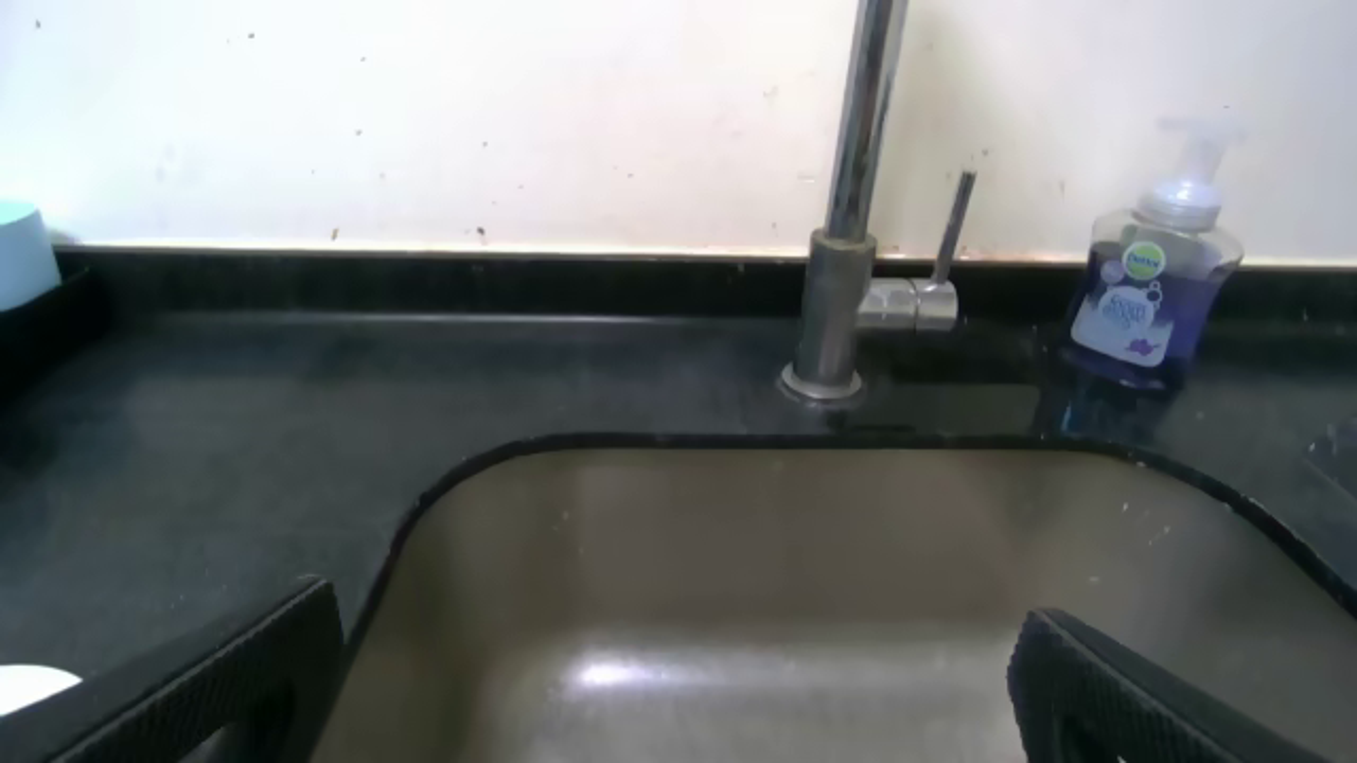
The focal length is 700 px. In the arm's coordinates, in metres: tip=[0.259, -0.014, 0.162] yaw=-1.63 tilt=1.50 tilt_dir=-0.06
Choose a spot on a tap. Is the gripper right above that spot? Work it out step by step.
Tap: pixel (851, 299)
Spot straight below the gripper: below the image
Offset right in the image ≈ 0.096 m
Offset up in the image ≈ 0.299 m
Image right, in the arm's axes = (cos(yaw), sin(yaw)) = (cos(-1.63), sin(-1.63)) = (-0.059, -0.998)
Image up, in the arm's axes = (-sin(yaw), cos(yaw)) = (0.998, -0.059)
Move = offset right × image right + offset up × image up = 0.096 × (-0.059, -0.998) + 0.299 × (0.998, -0.059) = (0.293, -0.113) m
Goal = tip + move = (0.259, -0.014) + (0.293, -0.113) = (0.552, -0.127) m
Distance to move = √(0.293² + (-0.113)²) = 0.314 m
Lined up (within 0.02 m)? 0.314 ≥ 0.02, so no
